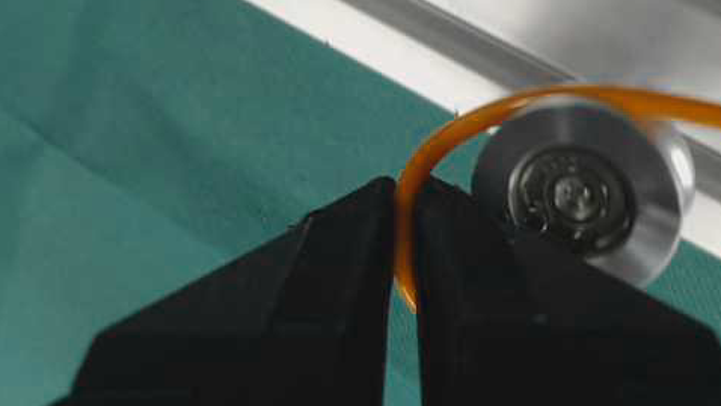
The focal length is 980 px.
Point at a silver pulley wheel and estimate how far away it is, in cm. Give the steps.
Pixel: (572, 171)
Endpoints: (496, 131), (680, 218)
Size in pixels = sqrt((680 - 496)^2 + (218 - 131)^2) = 204 px
Real size ≈ 2.9 cm
Distance from the camera = focal length * real size / size in pixels = 980 * 2.9 / 204 = 13.9 cm
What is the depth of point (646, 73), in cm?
17.2
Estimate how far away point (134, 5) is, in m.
0.246
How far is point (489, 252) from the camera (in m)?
0.095
